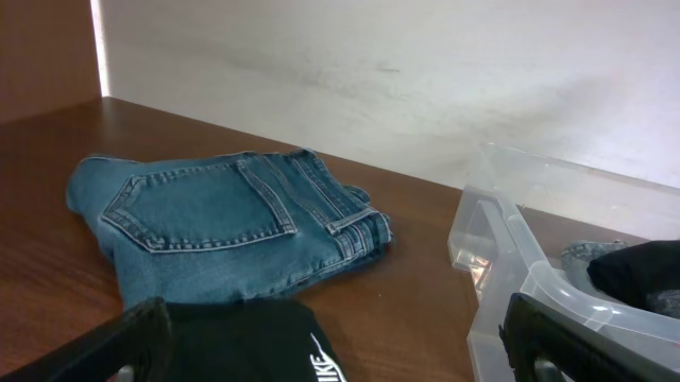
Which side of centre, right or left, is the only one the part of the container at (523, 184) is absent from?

left

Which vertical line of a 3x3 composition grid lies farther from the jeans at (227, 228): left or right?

right

